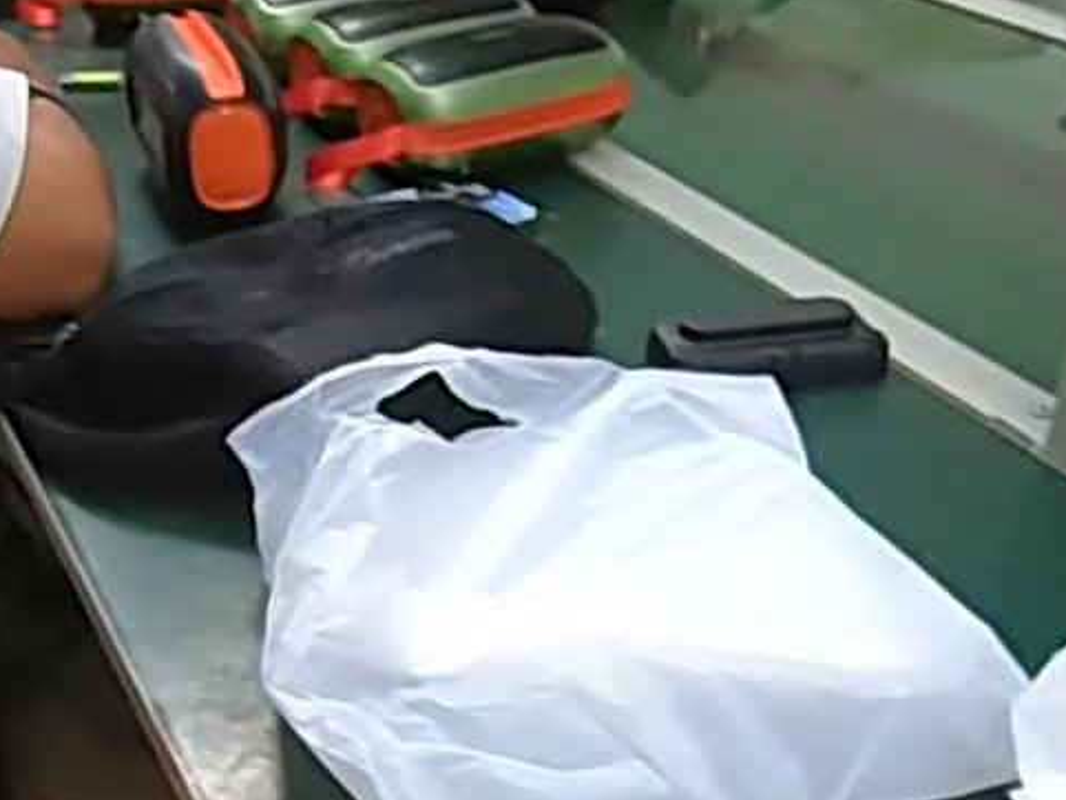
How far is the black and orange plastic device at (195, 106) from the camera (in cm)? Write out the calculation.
Opposite edges: (167, 13), (238, 225)
Real size: about 13.3 cm
Size in pixels = sqrt((238 - 167)^2 + (225 - 13)^2) = 224 px
Focal length: about 1500 px
Distance = focal length * real size / size in pixels = 1500 * 13.3 / 224 = 89.1 cm
